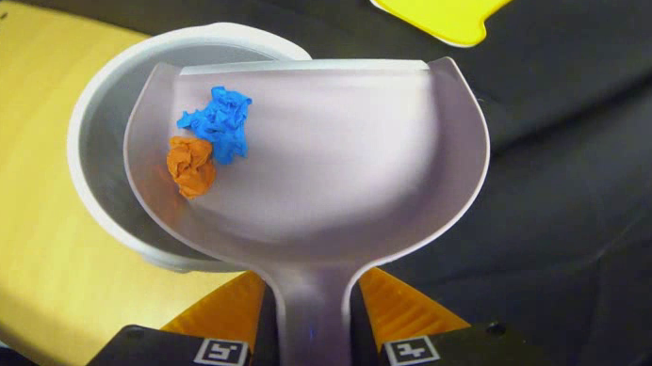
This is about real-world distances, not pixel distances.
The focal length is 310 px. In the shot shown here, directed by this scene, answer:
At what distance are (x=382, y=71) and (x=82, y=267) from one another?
39.3 cm

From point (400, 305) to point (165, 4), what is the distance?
49.7 centimetres

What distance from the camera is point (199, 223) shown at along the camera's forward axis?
14.6 cm

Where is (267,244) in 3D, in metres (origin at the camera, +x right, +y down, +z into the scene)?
(-0.029, 0.036, 0.149)

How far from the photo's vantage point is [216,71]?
0.527 ft

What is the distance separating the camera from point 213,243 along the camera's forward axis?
0.446ft

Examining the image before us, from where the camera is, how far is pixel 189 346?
2.72 inches

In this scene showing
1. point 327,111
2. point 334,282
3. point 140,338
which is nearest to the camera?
point 140,338

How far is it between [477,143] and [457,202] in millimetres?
37

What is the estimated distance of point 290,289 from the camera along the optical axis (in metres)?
0.116

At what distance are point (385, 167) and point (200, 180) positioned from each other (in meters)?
0.102

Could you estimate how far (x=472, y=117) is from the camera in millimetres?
147

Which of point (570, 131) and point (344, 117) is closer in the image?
point (344, 117)

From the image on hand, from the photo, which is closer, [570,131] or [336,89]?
[336,89]

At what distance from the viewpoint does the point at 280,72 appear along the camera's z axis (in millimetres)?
159

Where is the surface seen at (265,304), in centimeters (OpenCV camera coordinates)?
(-2.3, 5.5, 10.8)

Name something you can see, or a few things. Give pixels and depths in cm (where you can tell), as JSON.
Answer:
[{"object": "blue paper wad", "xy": [218, 122], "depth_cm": 16.0}, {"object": "bin", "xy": [103, 136]}, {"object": "orange paper wad", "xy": [189, 164], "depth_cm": 15.3}, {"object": "pale dustpan", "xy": [347, 183], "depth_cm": 16.1}]

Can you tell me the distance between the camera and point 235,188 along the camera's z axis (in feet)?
0.524
